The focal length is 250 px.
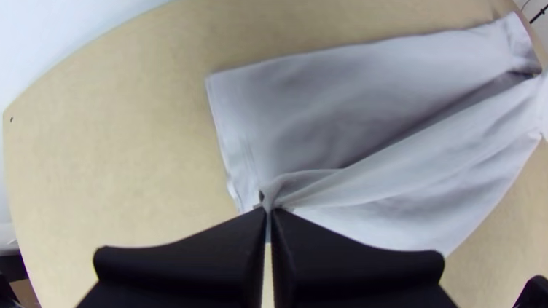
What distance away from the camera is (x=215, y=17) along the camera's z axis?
0.23 meters

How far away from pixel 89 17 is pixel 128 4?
0.05 m

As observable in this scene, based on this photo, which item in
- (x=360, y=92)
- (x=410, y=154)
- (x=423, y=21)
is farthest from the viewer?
(x=423, y=21)

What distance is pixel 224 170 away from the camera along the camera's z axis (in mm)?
198

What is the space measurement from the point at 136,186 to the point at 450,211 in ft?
0.91

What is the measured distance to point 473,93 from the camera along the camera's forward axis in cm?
24.1

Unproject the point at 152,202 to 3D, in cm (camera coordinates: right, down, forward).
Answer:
(-9.8, 4.0, 18.6)

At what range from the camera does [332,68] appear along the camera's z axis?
0.22 meters

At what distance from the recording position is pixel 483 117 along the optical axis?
8.47 inches

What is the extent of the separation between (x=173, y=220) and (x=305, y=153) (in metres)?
0.12

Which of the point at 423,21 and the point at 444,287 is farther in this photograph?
the point at 423,21

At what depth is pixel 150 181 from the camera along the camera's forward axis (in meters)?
0.19

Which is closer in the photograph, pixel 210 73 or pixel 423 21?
pixel 210 73

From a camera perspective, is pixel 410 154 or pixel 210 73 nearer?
pixel 410 154

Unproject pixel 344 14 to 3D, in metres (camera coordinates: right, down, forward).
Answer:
(0.083, -0.161, 0.252)

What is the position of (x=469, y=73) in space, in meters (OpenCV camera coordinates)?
(0.259, -0.103, 0.245)

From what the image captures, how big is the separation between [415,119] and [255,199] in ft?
0.53

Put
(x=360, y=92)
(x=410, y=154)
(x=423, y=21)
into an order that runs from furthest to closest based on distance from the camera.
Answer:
(x=423, y=21) > (x=360, y=92) > (x=410, y=154)

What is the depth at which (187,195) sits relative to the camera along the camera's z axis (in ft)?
0.62

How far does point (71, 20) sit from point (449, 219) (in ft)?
1.43

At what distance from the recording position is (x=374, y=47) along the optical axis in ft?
0.77

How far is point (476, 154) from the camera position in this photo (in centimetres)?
19.9

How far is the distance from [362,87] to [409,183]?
0.311 feet
